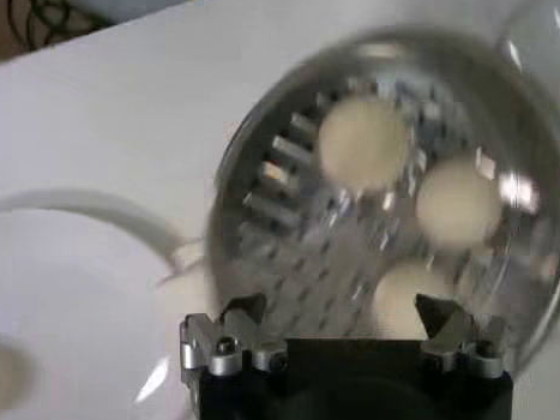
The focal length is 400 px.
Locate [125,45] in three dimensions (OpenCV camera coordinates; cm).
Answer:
(-16.0, -17.2, 43.5)

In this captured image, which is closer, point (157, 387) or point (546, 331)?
point (546, 331)

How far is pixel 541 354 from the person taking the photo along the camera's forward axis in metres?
0.554

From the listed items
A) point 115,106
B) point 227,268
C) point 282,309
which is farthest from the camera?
point 115,106

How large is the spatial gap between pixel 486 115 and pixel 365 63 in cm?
12.4

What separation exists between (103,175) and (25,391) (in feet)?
0.812

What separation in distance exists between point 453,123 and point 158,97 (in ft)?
1.004

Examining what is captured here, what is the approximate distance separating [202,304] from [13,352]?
11.76 inches

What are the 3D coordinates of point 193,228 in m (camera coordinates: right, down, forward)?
(-0.097, 0.021, 0.465)

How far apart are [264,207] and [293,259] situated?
1.94 inches

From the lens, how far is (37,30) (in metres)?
1.098

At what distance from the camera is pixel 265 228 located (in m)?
0.320

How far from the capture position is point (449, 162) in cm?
33.0

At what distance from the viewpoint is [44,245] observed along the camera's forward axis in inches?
17.28

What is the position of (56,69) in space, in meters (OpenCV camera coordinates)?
(-0.225, -0.143, 0.429)

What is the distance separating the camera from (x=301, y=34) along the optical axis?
18.05 inches

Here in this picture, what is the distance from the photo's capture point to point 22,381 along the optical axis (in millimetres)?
454

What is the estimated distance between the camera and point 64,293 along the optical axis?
450 mm

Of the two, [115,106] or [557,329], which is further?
[557,329]

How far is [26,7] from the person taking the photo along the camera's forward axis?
1094 mm

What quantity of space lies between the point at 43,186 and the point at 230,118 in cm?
20.6

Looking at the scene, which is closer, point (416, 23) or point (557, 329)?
point (416, 23)

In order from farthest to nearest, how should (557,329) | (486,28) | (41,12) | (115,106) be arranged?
1. (41,12)
2. (557,329)
3. (486,28)
4. (115,106)
